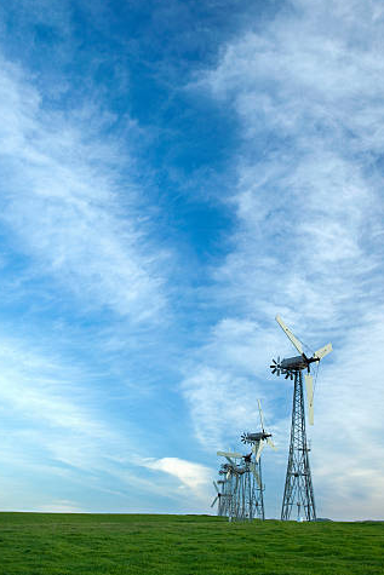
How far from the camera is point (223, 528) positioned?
4627cm

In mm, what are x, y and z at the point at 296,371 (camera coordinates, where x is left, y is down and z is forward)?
(-14720, 12071, 67291)

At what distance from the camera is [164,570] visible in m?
23.6

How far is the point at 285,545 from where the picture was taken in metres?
30.5

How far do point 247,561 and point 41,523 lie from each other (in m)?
45.1

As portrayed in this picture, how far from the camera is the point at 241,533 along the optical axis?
39.1 metres

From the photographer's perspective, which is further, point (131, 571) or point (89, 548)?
point (89, 548)

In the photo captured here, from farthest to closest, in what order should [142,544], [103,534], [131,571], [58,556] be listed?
1. [103,534]
2. [142,544]
3. [58,556]
4. [131,571]

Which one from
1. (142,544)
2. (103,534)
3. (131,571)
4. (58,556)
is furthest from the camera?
(103,534)

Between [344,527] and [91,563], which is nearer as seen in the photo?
[91,563]

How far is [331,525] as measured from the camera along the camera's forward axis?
154 feet

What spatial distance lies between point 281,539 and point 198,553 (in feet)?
27.0

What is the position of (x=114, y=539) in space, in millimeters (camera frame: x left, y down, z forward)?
(5986, 19609, 36818)

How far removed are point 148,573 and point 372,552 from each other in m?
13.0

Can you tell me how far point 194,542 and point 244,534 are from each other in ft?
21.1

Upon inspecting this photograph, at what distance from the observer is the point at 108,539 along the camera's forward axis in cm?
3691

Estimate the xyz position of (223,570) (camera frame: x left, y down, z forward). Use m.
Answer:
(-1.52, 13.72, 22.92)

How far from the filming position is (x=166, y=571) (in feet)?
76.2

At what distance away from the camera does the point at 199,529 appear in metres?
45.9

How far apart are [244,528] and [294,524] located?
21.8 feet

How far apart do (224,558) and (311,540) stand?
924cm

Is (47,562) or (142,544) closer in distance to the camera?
(47,562)

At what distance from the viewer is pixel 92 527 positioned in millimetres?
52293
